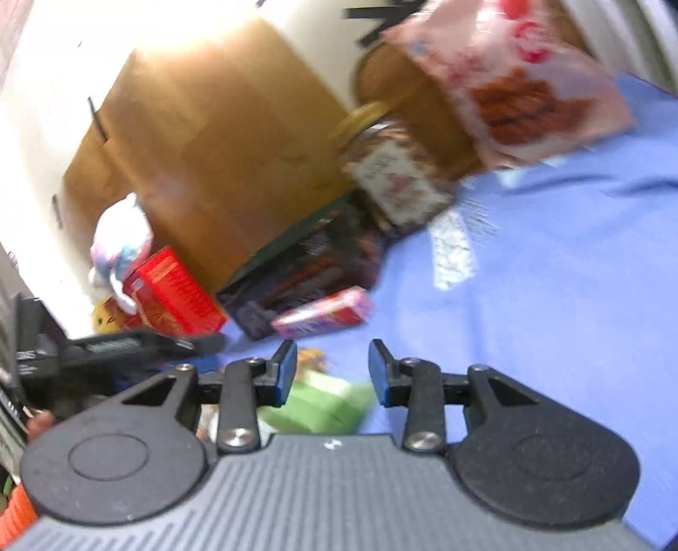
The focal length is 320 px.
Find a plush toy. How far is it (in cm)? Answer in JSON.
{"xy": [123, 236], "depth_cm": 48.6}
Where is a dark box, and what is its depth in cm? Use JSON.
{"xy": [333, 251], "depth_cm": 30.1}
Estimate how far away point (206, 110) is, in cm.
44.2
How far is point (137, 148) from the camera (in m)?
0.50
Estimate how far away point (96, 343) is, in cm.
17.0
